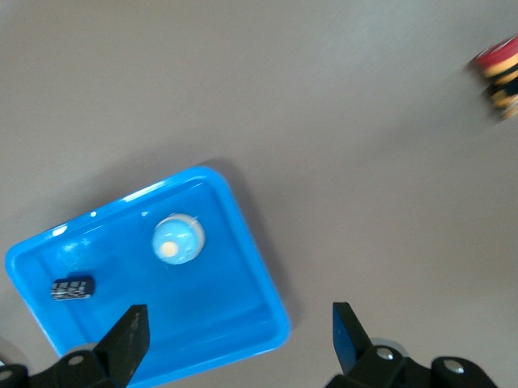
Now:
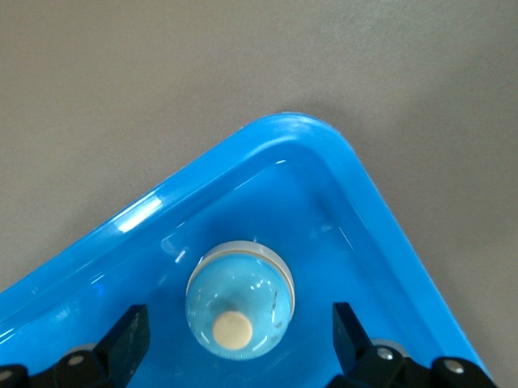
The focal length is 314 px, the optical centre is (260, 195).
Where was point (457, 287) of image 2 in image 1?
[279, 251]
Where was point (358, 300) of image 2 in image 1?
[233, 250]
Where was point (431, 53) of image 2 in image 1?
[275, 146]
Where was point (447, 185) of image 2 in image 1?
[278, 204]
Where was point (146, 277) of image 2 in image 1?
[137, 224]
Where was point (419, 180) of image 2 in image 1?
[265, 200]
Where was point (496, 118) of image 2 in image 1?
[301, 178]
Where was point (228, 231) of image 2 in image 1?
[177, 209]
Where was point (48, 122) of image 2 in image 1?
[101, 146]
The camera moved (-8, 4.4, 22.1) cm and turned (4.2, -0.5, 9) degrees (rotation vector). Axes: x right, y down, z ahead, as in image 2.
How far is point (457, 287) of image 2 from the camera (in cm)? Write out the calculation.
Match in image 1: (279, 251)
Lens distortion: small
With the camera's turn undone = (279, 251) rotated by (-4.2, 0.5, -9) degrees = (293, 271)
Disparity in x = 293 - 457 = -164 px
Pixels from centre = 293 - 260 = 33 px
Depth = (focal length * move right - pixels from centre * move ahead) / disparity = (314 * (-8) - 33 * 22.1) / (-164) = (-2512 - 729.3) / (-164) = -3241.3 / (-164) = 19.8 cm
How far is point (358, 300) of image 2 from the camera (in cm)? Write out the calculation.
Match in image 1: (233, 250)
Lens distortion: small
With the camera's turn undone = (233, 250) rotated by (-4.2, 0.5, -9) degrees = (246, 277)
Disparity in x = 246 - 358 = -112 px
Pixels from centre = 246 - 260 = -14 px
Depth = (focal length * move right - pixels from centre * move ahead) / disparity = (314 * (-8) - (-14) * 22.1) / (-112) = (-2512 - (-309.4)) / (-112) = -2202.6 / (-112) = 19.7 cm
